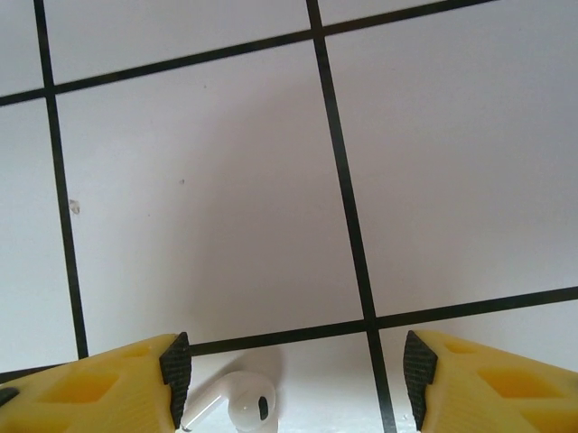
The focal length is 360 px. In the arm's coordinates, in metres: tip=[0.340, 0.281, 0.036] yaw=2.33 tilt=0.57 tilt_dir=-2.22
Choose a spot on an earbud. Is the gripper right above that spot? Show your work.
Earbud: pixel (249, 392)
Going straight down, the gripper lands at: (304, 331)
Gap right in the image ≈ -0.019 m
Gap up in the image ≈ -0.020 m
Image right, in the arm's axes = (cos(yaw), sin(yaw)) = (cos(2.33), sin(2.33)) = (-0.688, 0.725)
Image up, in the arm's axes = (-sin(yaw), cos(yaw)) = (-0.725, -0.688)
Move = gap right × image right + gap up × image up = -0.019 × (-0.688, 0.725) + (-0.020) × (-0.725, -0.688) = (0.028, 0.000) m
New position = tip + move = (0.340, 0.281) + (0.028, 0.000) = (0.368, 0.281) m
Distance to move = √(0.028² + 0.000²) = 0.028 m
Lined up (within 0.02 m)? 0.028 ≥ 0.02, so no
